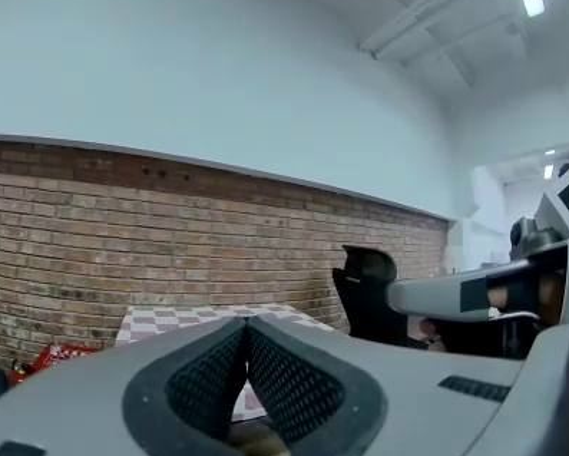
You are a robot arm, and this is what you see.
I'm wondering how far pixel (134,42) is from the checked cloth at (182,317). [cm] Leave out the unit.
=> 128.3
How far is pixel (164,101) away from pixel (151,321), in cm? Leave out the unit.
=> 91.9
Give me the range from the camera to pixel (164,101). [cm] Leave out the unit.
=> 74.5
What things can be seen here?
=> There is a gripper, a checked table covering, a black chair, a red object on the left, a brick wall and ceiling lights.
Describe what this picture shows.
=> A gripper with dark textured fingers is held over a table with a checked covering, in a room with a brick and white wall and a black chair nearby.
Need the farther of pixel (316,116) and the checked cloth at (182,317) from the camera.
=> pixel (316,116)
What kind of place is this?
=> An indoor room with a brick wall
